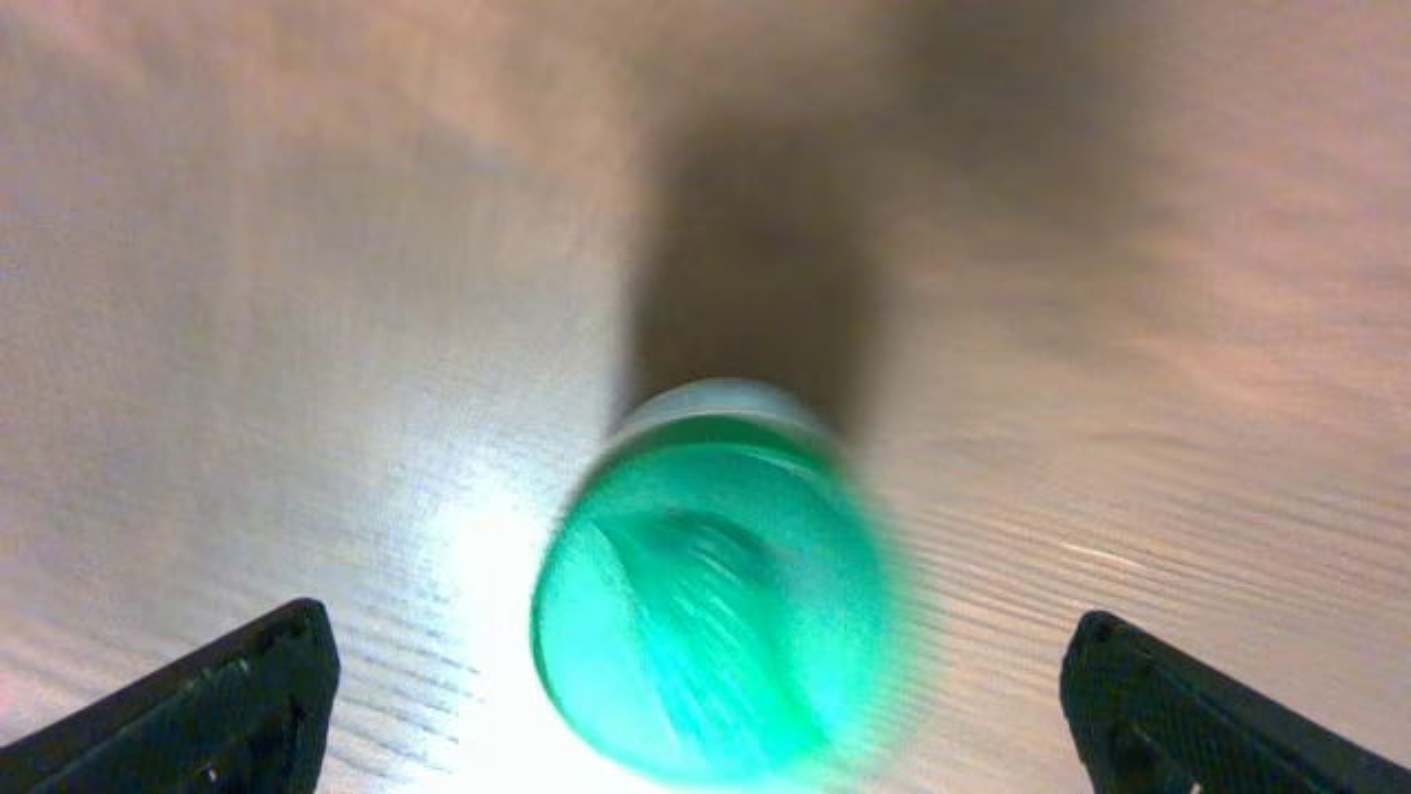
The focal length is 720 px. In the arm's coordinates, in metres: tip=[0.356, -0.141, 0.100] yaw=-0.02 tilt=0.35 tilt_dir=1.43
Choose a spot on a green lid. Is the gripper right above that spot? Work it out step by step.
Green lid: pixel (717, 592)
Spot straight below the gripper: (697, 590)
Error right in the image ≈ 0.004 m
Error up in the image ≈ 0.000 m
Image right, in the arm's axes = (cos(yaw), sin(yaw)) = (cos(-0.02), sin(-0.02)) = (1.000, -0.020)
Image up, in the arm's axes = (-sin(yaw), cos(yaw)) = (0.020, 1.000)
Move = error right × image right + error up × image up = 0.004 × (1.000, -0.020) + 0.000 × (0.020, 1.000) = (0.004, 0.000) m
New position = tip + move = (0.356, -0.141) + (0.004, 0.000) = (0.360, -0.141) m
Length of the move = √(0.004² + 0.000²) = 0.004 m
Lined up (within 0.02 m)? 0.004 < 0.02, so yes
